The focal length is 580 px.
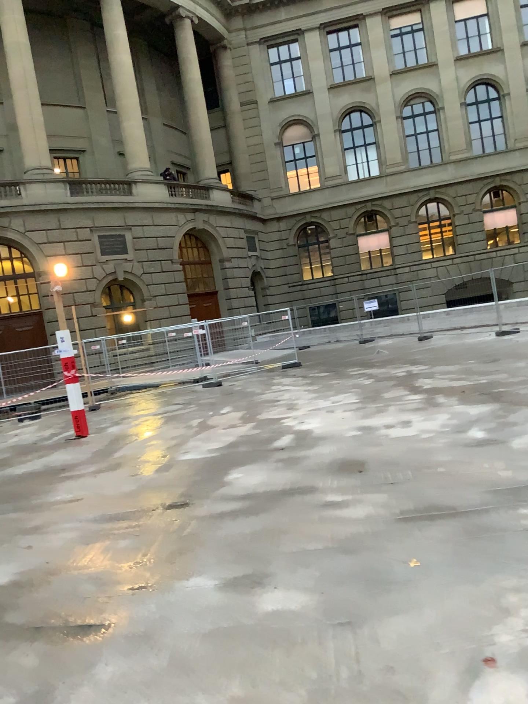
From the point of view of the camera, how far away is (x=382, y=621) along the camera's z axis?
264cm

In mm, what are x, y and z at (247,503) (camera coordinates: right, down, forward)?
(-125, 1307, 4797)

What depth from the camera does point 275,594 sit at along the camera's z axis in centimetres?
308

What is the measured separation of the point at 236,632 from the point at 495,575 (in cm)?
132

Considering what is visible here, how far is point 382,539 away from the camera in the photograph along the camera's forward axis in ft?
11.8

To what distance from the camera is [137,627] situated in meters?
2.98

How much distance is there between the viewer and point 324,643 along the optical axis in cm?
255

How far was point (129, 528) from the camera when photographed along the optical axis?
463cm

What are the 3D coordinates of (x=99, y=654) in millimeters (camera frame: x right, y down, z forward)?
(-777, 1473, 2770)

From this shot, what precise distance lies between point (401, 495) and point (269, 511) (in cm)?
101

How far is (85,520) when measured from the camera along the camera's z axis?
4996 millimetres

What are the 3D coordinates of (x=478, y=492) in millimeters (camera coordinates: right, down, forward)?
(1558, 1068, 4211)

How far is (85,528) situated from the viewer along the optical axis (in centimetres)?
478

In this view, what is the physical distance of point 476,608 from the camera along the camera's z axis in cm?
265
